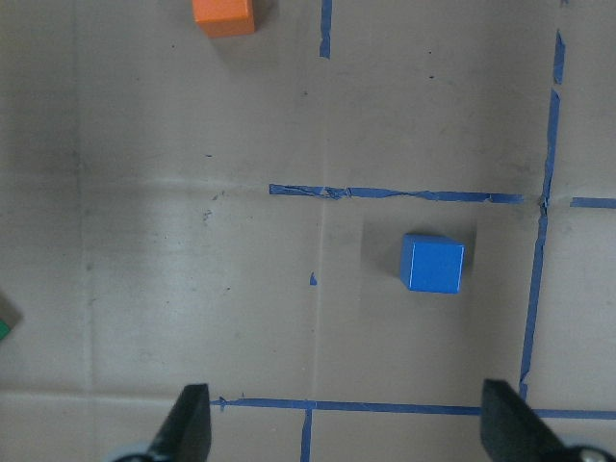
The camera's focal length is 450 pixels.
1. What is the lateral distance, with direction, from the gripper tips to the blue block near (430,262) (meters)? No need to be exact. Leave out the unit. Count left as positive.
-0.10
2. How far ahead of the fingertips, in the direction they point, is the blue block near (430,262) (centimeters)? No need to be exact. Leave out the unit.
27
